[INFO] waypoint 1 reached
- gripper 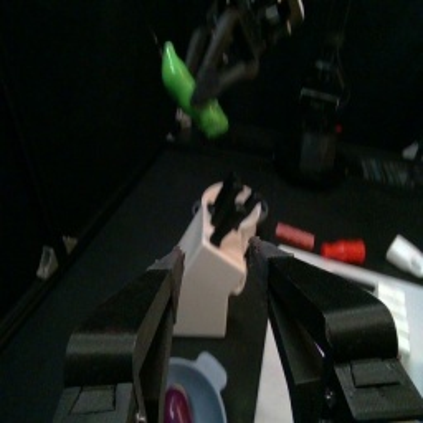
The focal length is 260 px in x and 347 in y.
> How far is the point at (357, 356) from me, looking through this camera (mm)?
71
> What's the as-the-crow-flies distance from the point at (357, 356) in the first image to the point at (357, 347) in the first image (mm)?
2
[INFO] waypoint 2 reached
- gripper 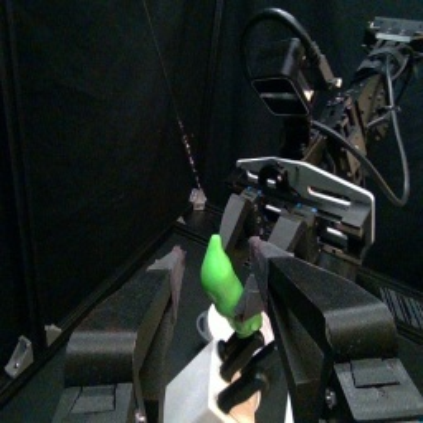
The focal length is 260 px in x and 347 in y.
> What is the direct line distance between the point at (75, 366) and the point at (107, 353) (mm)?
9
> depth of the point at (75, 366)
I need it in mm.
69
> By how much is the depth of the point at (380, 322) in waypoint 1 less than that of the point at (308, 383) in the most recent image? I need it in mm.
28
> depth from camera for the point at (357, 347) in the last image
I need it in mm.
71
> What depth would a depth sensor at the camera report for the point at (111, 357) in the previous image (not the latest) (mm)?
69
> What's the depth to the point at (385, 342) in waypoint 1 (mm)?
71
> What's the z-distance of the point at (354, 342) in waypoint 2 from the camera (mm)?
71
